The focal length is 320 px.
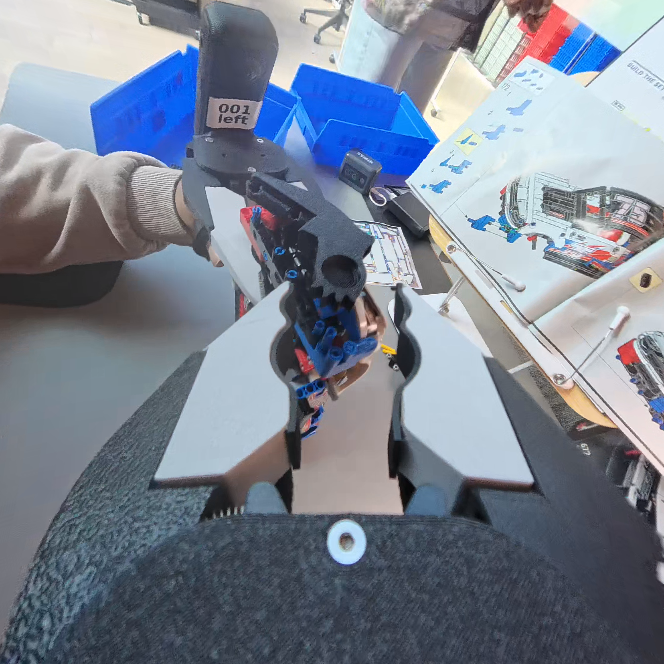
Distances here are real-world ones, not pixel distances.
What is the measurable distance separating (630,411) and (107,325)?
22.57 inches

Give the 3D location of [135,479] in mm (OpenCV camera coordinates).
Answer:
(-37, 28, 65)

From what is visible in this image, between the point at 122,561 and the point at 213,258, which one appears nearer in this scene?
the point at 122,561

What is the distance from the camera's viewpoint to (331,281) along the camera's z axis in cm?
14.7

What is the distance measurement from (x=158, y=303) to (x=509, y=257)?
43.2 centimetres

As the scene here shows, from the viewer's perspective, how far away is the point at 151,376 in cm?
37.6

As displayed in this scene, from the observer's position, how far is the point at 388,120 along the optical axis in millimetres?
833

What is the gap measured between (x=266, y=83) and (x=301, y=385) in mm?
216

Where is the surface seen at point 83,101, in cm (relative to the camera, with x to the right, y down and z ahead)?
(-42.1, -39.5, 55.3)

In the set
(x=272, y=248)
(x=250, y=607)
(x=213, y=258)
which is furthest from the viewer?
(x=213, y=258)

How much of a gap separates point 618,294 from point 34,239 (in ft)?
1.887

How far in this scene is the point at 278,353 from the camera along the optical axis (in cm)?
9.7

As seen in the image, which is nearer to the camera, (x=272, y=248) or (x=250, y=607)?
(x=250, y=607)

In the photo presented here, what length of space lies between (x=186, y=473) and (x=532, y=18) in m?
1.395

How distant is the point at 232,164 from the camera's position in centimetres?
23.9

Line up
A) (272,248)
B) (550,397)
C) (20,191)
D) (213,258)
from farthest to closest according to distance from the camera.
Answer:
(550,397) → (20,191) → (213,258) → (272,248)

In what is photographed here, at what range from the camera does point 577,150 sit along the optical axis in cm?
31.0

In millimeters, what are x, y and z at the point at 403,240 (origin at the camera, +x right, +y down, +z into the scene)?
(147, -188, 640)

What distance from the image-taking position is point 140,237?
326mm

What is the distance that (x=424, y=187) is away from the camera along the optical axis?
16.48 inches

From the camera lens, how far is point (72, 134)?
51.0 cm

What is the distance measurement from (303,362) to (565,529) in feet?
0.509

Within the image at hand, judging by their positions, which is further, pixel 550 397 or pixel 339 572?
pixel 550 397
